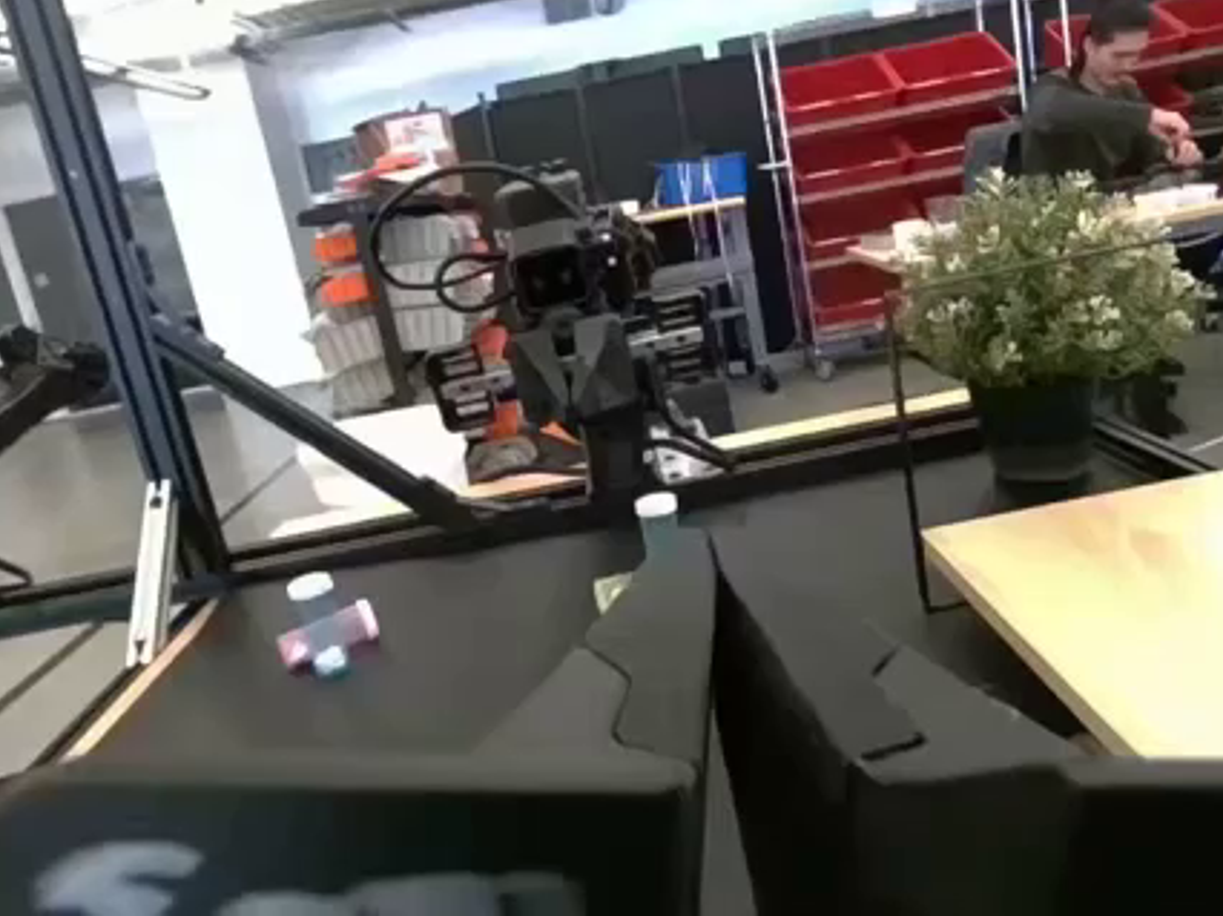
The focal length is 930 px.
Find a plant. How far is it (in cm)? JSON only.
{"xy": [1052, 297], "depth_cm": 57.8}
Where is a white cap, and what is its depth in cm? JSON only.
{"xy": [311, 584], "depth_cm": 58.8}
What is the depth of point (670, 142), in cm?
414.7
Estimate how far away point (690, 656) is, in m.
0.072
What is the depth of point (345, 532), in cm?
81.0
